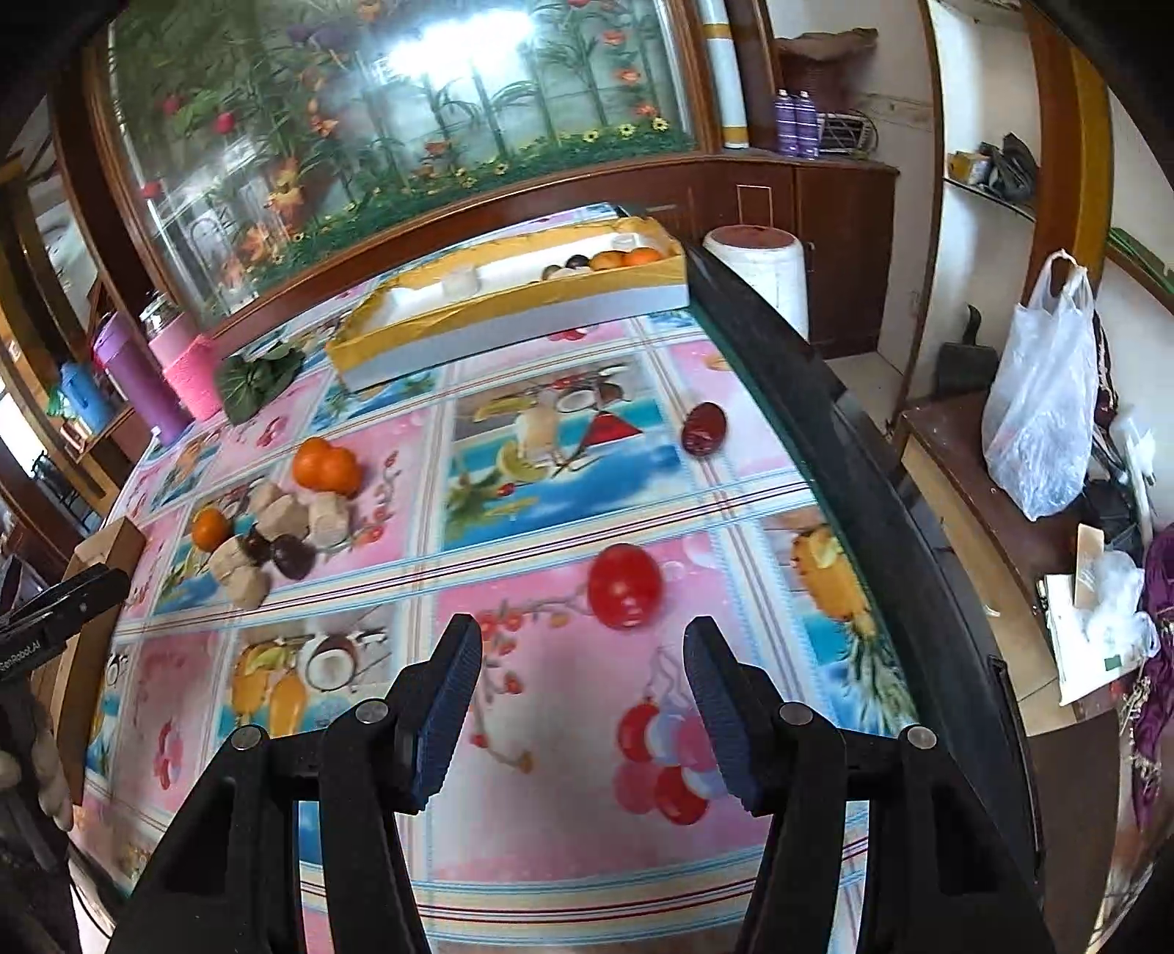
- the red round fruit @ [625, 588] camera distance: 151 millimetres
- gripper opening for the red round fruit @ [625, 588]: 27 millimetres
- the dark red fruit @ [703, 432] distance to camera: 202 millimetres
